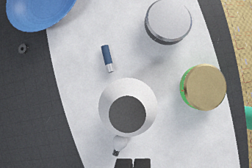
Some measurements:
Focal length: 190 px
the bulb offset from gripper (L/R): 43 mm left
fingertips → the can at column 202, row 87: 247 mm
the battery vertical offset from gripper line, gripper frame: 45 mm up
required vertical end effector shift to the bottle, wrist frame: 15 mm up
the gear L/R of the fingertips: left
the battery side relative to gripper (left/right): left
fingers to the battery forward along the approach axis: 239 mm
